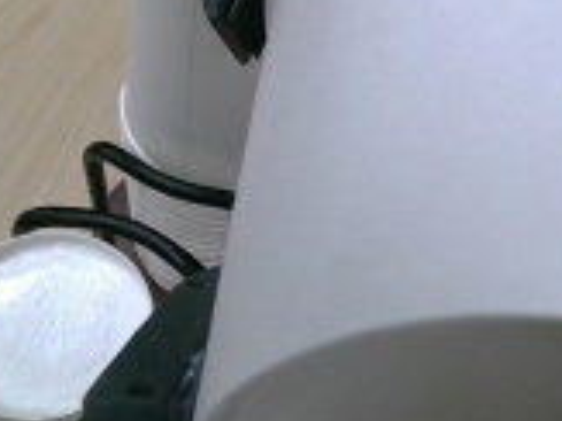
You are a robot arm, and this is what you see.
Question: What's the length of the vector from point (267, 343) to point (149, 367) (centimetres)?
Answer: about 2.1 cm

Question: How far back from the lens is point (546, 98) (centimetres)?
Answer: about 6.3 cm

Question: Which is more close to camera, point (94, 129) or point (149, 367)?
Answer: point (149, 367)

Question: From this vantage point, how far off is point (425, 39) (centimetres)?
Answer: about 7.0 cm

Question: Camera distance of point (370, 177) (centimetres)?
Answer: about 6.2 cm

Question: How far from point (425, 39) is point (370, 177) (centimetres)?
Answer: about 1.6 cm

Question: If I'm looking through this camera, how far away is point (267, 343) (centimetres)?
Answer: about 6.1 cm

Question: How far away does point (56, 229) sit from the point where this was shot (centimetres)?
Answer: about 24.4 cm

